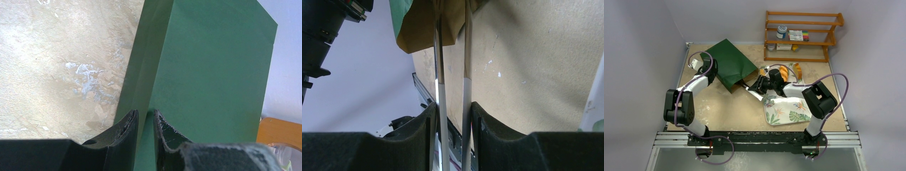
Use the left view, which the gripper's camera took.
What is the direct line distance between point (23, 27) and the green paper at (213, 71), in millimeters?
225 mm
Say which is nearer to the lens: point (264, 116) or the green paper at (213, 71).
The green paper at (213, 71)
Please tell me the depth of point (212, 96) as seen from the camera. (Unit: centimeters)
20.5 cm
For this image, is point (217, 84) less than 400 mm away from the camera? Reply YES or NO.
YES
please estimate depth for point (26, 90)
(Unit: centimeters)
16.6 cm
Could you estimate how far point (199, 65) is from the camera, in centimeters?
19.1 cm
